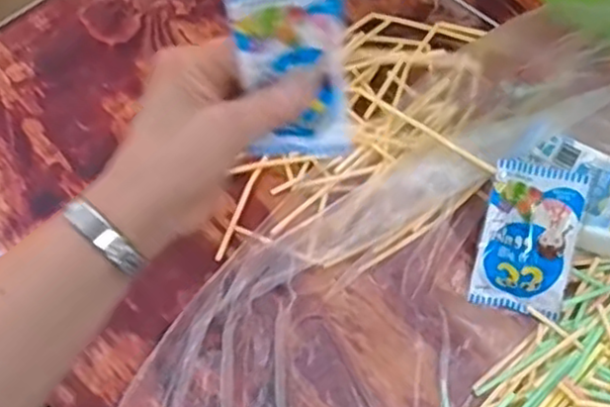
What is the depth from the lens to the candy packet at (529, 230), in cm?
49.4
